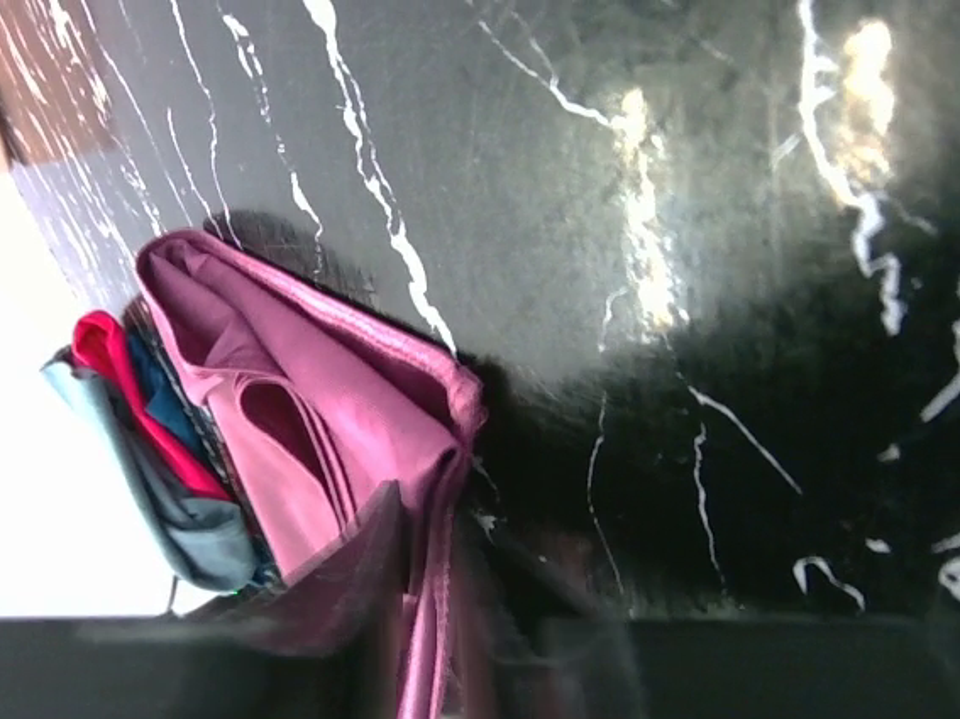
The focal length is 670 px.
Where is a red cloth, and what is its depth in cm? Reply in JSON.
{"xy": [102, 351], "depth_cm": 45.8}
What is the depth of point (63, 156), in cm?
37.1
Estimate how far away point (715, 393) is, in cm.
8.1
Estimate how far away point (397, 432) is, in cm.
13.9
